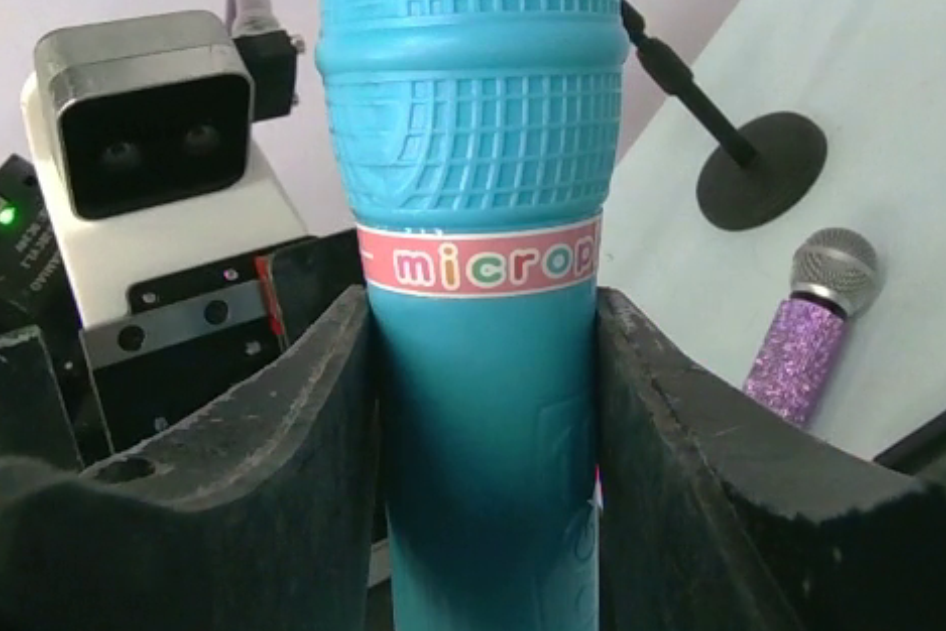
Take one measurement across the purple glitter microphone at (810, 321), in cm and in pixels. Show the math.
True span: about 3.9 cm
Edge pixels: (779, 304), (841, 338)
Span in pixels = sqrt((841 - 779)^2 + (338 - 304)^2) = 71 px
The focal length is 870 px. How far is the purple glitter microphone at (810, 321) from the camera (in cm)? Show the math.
Distance from the camera = focal length * true span / span in pixels = 870 * 3.9 / 71 = 47.8 cm
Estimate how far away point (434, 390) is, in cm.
12.1
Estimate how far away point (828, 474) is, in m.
0.073
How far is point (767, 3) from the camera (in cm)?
84.4
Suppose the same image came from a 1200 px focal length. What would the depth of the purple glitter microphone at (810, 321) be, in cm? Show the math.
Distance from the camera = focal length * true span / span in pixels = 1200 * 3.9 / 71 = 65.9 cm
